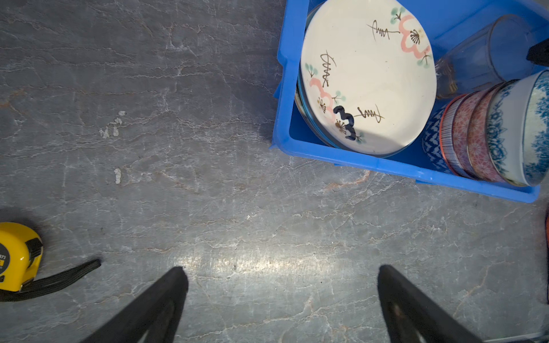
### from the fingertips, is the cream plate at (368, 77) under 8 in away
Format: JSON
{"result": false}

